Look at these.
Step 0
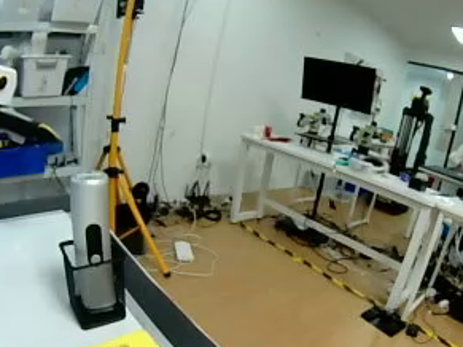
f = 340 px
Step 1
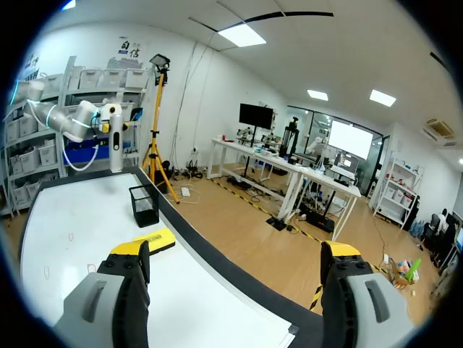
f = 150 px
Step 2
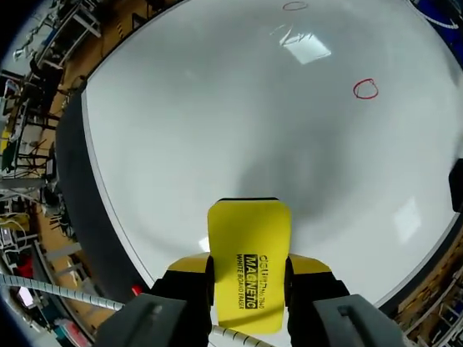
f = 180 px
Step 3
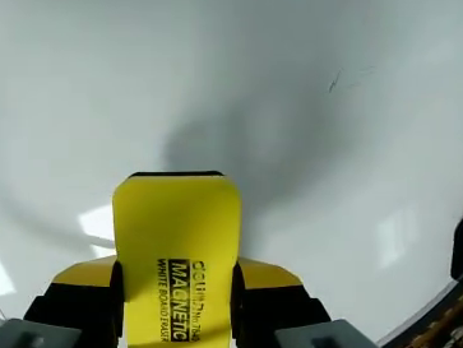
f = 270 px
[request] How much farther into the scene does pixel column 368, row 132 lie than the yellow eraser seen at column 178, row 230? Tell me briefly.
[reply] by 0.08 m
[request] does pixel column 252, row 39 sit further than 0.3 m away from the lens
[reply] No
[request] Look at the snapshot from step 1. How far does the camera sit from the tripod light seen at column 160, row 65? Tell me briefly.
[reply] The camera is 1.28 m from the tripod light seen at column 160, row 65.
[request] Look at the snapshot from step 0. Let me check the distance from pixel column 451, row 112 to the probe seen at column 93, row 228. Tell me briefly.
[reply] They're about 5.83 m apart.
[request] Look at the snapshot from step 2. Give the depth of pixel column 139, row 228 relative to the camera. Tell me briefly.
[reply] Estimated at 0.19 m.
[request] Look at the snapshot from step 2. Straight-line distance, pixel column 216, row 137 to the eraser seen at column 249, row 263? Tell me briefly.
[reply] ~0.12 m
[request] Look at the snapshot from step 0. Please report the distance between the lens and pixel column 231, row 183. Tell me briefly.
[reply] Around 3.40 m.
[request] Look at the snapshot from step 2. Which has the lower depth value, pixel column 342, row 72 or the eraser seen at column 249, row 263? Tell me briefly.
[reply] The eraser seen at column 249, row 263 is the nearer one.
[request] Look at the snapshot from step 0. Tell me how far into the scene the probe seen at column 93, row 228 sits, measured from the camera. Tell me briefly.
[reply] It's roughly 0.39 m from the lens.
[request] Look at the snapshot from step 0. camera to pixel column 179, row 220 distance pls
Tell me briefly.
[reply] Depth: 2.70 m.
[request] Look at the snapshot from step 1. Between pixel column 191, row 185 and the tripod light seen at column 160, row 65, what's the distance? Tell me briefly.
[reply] ~1.85 m
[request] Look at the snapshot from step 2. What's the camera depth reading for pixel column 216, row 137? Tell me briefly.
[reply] Close to 0.17 m.
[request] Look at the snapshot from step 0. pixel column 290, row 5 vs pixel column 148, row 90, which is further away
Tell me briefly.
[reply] Looks like pixel column 290, row 5.
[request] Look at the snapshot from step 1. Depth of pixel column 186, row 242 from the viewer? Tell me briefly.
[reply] Roughly 0.37 m.
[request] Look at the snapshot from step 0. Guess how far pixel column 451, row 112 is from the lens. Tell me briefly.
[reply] Its depth is about 4.68 m.
